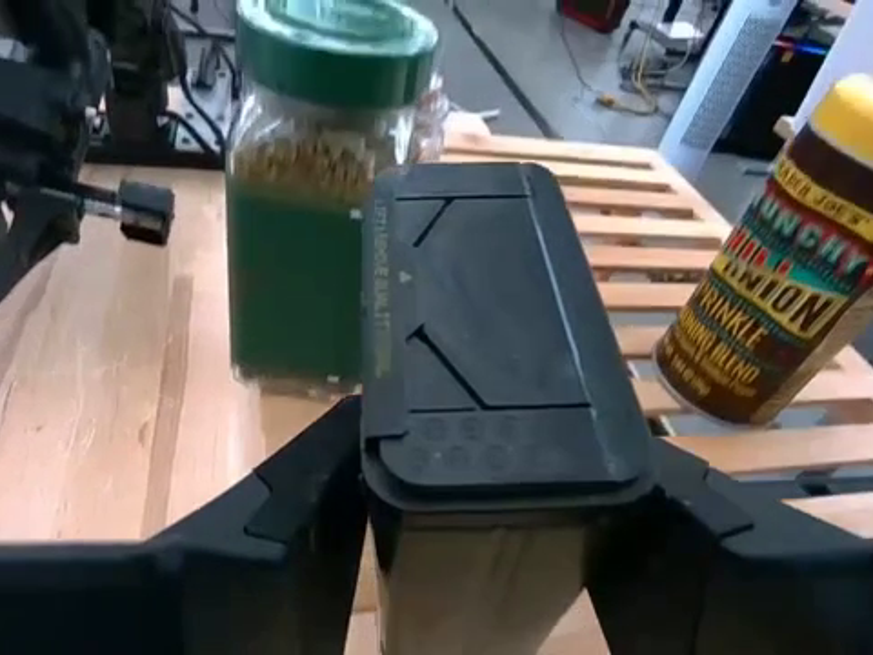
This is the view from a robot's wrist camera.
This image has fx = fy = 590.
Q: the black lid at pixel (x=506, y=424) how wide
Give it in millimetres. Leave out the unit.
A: 34
